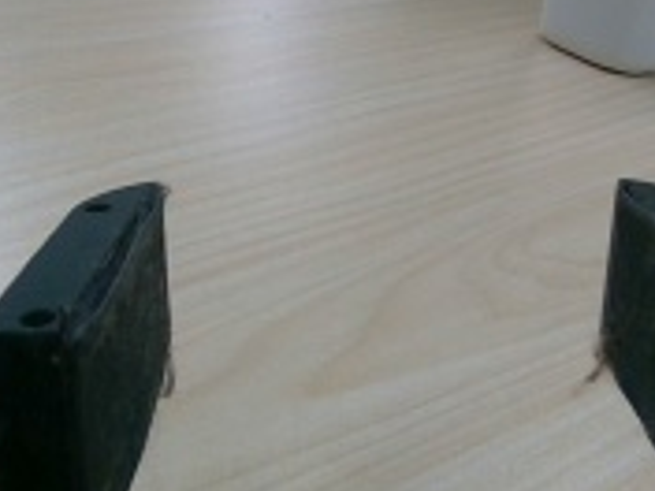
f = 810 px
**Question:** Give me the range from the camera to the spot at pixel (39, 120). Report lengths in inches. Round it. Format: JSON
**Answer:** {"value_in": 11}

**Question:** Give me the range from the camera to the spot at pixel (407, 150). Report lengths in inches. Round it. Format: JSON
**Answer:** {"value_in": 12}

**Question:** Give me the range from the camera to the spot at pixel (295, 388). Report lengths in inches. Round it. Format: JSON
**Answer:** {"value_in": 7}

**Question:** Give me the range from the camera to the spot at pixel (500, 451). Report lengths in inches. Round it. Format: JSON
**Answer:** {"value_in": 7}

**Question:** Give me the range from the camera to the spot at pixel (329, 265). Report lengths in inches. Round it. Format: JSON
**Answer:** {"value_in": 9}

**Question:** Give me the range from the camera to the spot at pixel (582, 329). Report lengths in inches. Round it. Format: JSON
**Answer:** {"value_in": 8}

